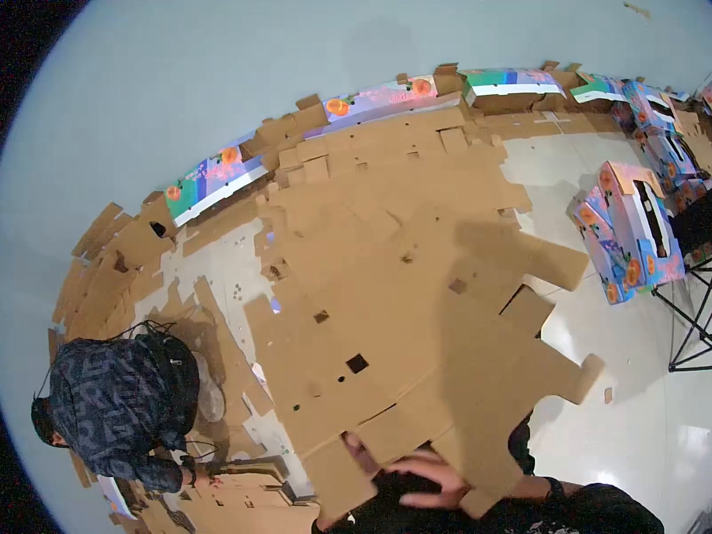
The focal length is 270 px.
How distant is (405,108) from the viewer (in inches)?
34.01

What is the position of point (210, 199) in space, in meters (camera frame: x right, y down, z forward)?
(-0.574, -0.265, 0.937)

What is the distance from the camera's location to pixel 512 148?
2.824 ft

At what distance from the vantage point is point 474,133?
34.40 inches

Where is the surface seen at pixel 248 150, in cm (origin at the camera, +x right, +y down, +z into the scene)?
(-41.6, -43.1, 90.4)

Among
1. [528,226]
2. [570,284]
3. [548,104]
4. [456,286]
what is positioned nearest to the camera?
[570,284]

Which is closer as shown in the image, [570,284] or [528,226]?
[570,284]

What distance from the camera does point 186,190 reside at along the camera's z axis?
925mm

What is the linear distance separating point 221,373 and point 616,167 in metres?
1.540

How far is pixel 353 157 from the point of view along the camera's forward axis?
905mm

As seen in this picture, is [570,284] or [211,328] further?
[211,328]

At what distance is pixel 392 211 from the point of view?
0.781 metres

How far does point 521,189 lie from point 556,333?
1.703ft

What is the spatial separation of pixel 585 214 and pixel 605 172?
16.4 cm

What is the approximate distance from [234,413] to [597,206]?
1.419 m

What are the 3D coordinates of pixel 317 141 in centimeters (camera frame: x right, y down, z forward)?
(-15.6, -46.2, 93.3)

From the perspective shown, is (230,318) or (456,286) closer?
(456,286)

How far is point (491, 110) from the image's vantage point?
900 millimetres

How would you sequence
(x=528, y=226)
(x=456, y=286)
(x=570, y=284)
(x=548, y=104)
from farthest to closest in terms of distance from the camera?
(x=548, y=104) → (x=528, y=226) → (x=456, y=286) → (x=570, y=284)

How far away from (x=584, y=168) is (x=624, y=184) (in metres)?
0.513

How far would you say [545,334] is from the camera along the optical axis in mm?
697

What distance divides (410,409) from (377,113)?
916 millimetres

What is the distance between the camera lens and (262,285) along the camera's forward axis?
0.921 metres
